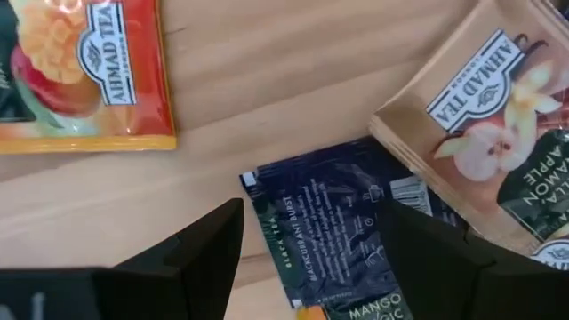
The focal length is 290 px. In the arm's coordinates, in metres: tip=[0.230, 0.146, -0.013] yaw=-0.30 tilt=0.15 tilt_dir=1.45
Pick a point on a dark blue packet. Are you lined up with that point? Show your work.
Dark blue packet: pixel (341, 231)
Spot straight below the gripper: (313, 212)
Gap right in the image ≈ 0.010 m
Gap up in the image ≈ -0.006 m
Image right, in the arm's axes = (cos(yaw), sin(yaw)) = (cos(-0.30), sin(-0.30)) = (0.955, -0.296)
Image up, in the arm's axes = (-sin(yaw), cos(yaw)) = (0.296, 0.955)
Move = gap right * image right + gap up * image up = 0.010 * (0.955, -0.296) + (-0.006) * (0.296, 0.955) = (0.008, -0.009) m
Goal = tip + move = (0.230, 0.146) + (0.008, -0.009) = (0.238, 0.137) m
Distance to move = sqrt(0.008^2 + (-0.009)^2) = 0.012 m
Lined up (within 0.02 m)? 0.012 < 0.02, so yes
